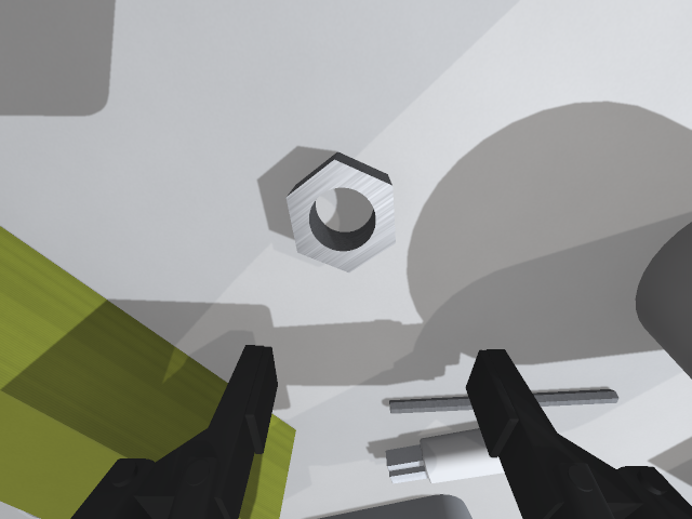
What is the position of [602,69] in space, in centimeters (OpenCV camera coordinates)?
(6.0, -4.4, 7.4)

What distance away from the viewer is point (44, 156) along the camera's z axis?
0.087 metres

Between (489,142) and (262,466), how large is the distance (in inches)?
5.04

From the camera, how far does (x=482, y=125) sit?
80mm

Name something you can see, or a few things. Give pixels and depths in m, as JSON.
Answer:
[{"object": "nut", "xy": [334, 241], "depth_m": 0.087}, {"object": "plug", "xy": [442, 458], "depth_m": 0.122}, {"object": "block", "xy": [98, 394], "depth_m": 0.089}]

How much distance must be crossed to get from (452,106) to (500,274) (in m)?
0.052

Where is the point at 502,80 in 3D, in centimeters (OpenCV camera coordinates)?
(3.7, -4.3, 7.5)

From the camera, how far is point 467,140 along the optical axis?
82 millimetres

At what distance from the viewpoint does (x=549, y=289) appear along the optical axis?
100 mm

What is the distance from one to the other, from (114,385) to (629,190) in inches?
6.17

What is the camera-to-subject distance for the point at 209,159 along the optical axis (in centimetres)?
8.6

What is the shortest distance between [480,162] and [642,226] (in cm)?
5.2

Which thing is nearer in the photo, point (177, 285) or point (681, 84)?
point (681, 84)

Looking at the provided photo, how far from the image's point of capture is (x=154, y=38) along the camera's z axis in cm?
7.4

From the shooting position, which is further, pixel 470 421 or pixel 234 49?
pixel 470 421

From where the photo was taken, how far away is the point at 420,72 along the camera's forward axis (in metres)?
0.075

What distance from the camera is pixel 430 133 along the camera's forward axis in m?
0.081

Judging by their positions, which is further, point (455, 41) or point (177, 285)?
point (177, 285)
